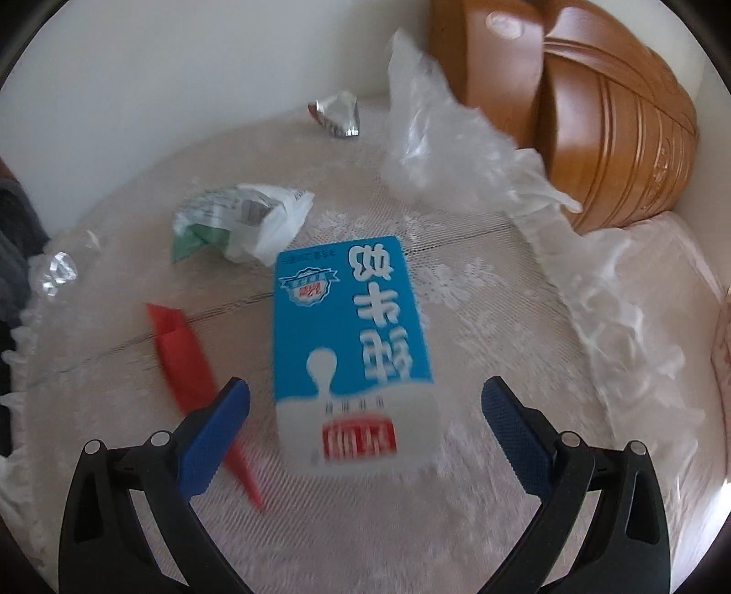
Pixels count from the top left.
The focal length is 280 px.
Quick check: how far is the spot at pixel (483,269) from the spot at pixel (173,126)? A rough figure will do. Answer in a sentence. Measured in 3D, the distance from the spot at pixel (483,269) to the spot at pixel (173,126) is 17 inches.
So how far away from us is the spot at pixel (267,290) in this picture? A rough figure will do. Answer in a sentence. Measured from the camera, the spot at pixel (267,290) is 7 inches away.
does the camera sit more than 20 inches from the spot at pixel (437,199) no
